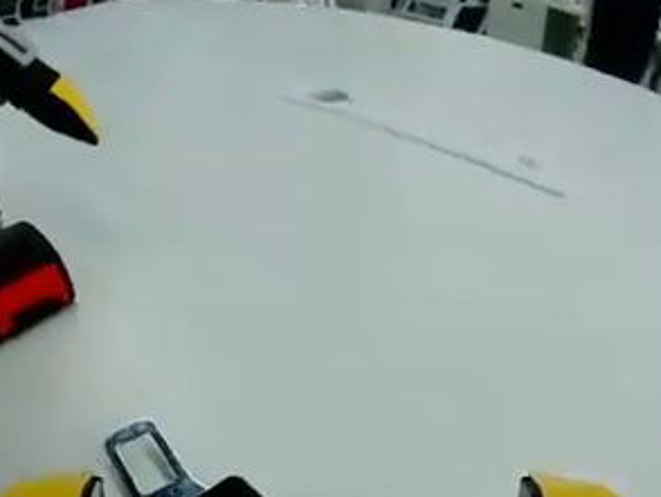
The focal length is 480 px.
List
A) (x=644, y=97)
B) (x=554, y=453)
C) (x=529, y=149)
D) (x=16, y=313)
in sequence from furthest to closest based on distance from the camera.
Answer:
(x=644, y=97) → (x=529, y=149) → (x=16, y=313) → (x=554, y=453)

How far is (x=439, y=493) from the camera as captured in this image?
15.1 centimetres

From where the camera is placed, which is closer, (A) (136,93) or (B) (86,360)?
(B) (86,360)

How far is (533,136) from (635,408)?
33.7 cm

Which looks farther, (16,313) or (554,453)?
(16,313)

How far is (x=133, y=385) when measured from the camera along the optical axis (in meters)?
0.183

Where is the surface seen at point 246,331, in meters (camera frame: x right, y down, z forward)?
(-0.039, 0.038, 0.214)

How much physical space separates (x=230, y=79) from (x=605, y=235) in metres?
0.454

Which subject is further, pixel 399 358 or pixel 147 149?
pixel 147 149

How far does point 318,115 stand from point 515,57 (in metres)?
0.571

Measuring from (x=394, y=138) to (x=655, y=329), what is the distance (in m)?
0.272

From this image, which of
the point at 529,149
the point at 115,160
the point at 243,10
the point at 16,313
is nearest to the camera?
the point at 16,313

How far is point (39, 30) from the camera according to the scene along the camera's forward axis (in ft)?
3.477

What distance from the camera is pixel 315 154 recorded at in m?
0.378

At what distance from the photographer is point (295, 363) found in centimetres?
20.0

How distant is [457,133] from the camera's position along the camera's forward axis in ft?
1.418

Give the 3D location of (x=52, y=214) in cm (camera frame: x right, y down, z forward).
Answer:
(-19.4, -2.6, 29.4)

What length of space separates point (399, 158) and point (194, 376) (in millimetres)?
256

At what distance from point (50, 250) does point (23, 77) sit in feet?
0.344

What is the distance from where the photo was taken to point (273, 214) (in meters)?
0.299

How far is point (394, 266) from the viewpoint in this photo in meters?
0.260

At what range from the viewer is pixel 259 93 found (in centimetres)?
50.8

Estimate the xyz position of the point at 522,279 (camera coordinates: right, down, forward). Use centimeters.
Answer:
(11.0, 1.7, 25.6)
